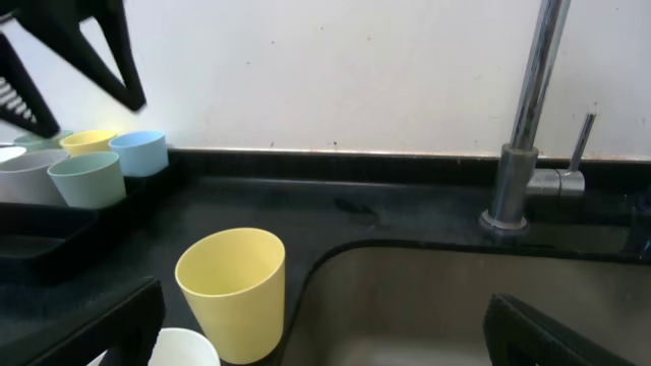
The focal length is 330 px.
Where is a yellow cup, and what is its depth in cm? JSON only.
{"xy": [229, 272], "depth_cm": 27.6}
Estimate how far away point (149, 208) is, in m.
0.47
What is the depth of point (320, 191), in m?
0.50
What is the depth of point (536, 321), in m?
0.08
